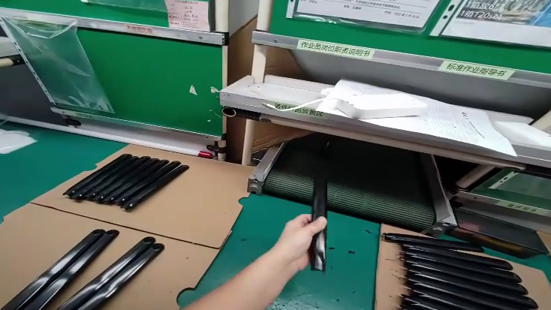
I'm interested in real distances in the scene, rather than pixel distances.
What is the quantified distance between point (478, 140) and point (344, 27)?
0.335 m

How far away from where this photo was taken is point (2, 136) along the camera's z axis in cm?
76.4

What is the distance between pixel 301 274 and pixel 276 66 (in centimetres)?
62.0

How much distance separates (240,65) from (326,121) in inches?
13.19

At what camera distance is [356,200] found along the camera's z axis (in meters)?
0.609

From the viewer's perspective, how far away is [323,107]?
1.393 feet

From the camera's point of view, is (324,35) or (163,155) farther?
(163,155)

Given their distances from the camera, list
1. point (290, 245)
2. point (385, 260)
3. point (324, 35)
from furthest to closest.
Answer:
1. point (385, 260)
2. point (324, 35)
3. point (290, 245)

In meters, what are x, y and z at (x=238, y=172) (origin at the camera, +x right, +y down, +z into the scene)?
(-0.117, 0.073, 0.740)

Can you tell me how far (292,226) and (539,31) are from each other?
52.6 centimetres

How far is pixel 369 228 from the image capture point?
60.9 centimetres

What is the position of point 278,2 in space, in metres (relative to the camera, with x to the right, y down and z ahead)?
(0.002, -0.352, 0.446)

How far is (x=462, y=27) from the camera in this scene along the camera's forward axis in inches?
16.07

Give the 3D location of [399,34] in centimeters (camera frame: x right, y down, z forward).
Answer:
(20.9, -26.9, 44.4)

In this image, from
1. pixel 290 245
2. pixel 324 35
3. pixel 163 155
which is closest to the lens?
pixel 290 245

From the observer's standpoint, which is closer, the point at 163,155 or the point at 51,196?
the point at 51,196

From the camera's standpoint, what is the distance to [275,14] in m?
0.462

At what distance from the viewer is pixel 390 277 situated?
1.631 ft

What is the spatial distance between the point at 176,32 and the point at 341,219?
698 millimetres

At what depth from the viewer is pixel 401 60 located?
461mm

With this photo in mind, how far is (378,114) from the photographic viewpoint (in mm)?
404

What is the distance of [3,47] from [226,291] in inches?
38.08

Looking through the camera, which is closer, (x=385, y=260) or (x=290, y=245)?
(x=290, y=245)
